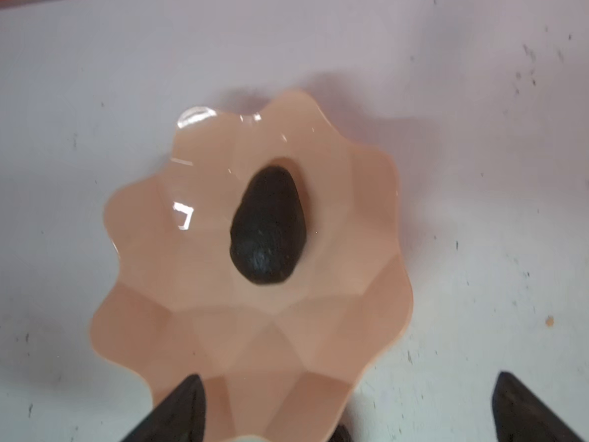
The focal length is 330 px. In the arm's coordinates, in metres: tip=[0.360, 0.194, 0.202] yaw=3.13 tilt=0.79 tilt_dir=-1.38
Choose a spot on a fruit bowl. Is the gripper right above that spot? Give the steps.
Fruit bowl: at (281, 346)
Where the gripper would land: (381, 346)
Error right in the picture ≈ -0.084 m
Error up in the picture ≈ -0.004 m
Picture right, in the arm's axes = (cos(yaw), sin(yaw)) = (cos(3.13), sin(3.13)) = (-1.000, 0.012)
Picture up, in the arm's axes = (-sin(yaw), cos(yaw)) = (-0.012, -1.000)
Move = error right × picture right + error up × picture up = -0.084 × (-1.000, 0.012) + (-0.004) × (-0.012, -1.000) = (0.084, 0.003) m
New position = tip + move = (0.360, 0.194) + (0.084, 0.003) = (0.444, 0.197) m
Distance to move = √(0.084² + 0.003²) = 0.084 m
Lined up (within 0.02 m)? 0.084 ≥ 0.02, so no
